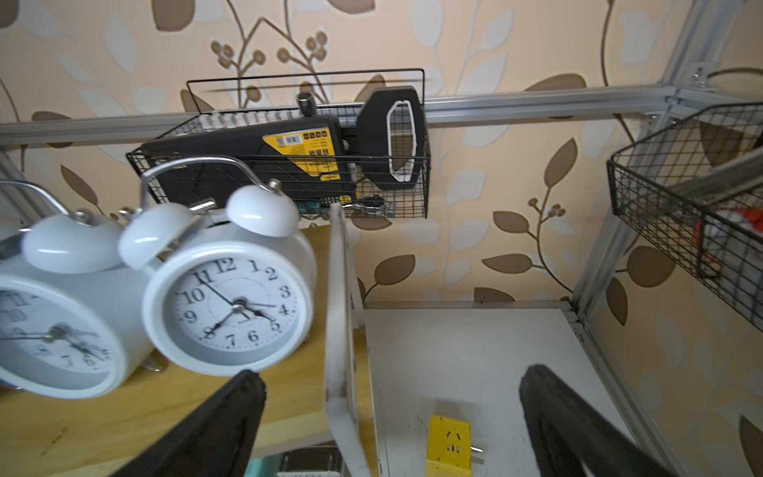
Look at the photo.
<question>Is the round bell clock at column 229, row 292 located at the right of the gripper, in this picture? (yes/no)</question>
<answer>No</answer>
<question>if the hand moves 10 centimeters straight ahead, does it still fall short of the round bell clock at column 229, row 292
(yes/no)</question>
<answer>No</answer>
